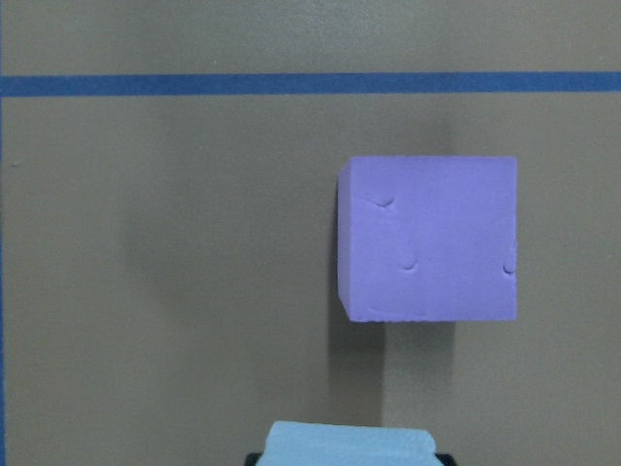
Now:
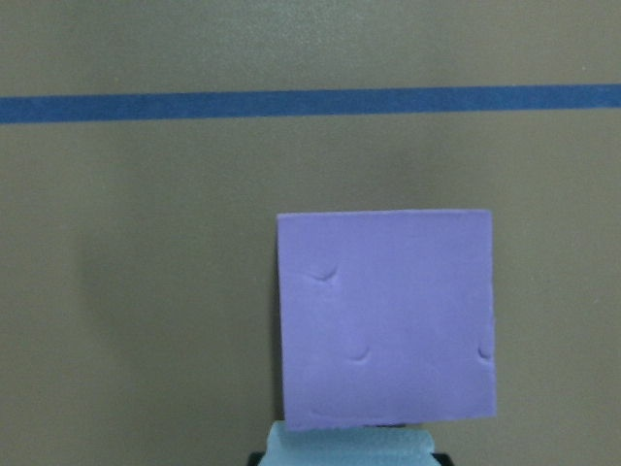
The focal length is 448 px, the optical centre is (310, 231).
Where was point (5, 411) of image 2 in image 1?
[113, 324]
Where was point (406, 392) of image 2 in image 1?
[445, 296]
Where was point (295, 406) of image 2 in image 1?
[358, 302]
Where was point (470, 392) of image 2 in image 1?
[495, 299]
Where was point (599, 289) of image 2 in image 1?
[611, 247]
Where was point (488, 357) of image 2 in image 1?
[511, 273]
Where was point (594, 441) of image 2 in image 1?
[604, 380]
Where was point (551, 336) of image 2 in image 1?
[567, 285]
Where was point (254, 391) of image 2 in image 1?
[313, 319]
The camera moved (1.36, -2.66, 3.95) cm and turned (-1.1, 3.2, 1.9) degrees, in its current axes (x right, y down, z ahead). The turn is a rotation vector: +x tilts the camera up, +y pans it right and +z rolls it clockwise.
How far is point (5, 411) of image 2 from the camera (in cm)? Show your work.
In image 1: (113, 324)
Lens distortion: small
With the camera's turn undone = (113, 324) rotated by (1.1, -3.2, -1.9) degrees = (86, 324)
Parallax in y = 324 - 411 = -87 px
Pixels from centre = 324 - 231 = 93 px
Depth = (focal length · move down - pixels from centre · move ahead) / parallax = (448 · (-2.66) - 93 · 3.95) / (-87) = (-1191.68 - 367.35) / (-87) = -1559.03 / (-87) = 17.9 cm
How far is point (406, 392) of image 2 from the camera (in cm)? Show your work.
In image 1: (445, 296)
Lens distortion: small
With the camera's turn undone = (445, 296) rotated by (1.1, -3.2, -1.9) degrees = (420, 282)
Parallax in y = 282 - 392 = -110 px
Pixels from centre = 282 - 231 = 51 px
Depth = (focal length · move down - pixels from centre · move ahead) / parallax = (448 · (-2.66) - 51 · 3.95) / (-110) = (-1191.68 - 201.45) / (-110) = -1393.13 / (-110) = 12.7 cm
